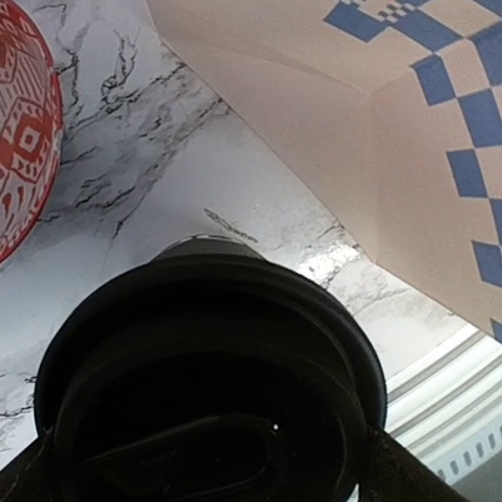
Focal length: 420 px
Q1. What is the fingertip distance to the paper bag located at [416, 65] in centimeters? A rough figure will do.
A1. 11cm away.

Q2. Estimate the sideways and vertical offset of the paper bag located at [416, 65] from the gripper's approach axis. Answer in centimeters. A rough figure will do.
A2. The gripper should go 5cm to the right and 9cm up.

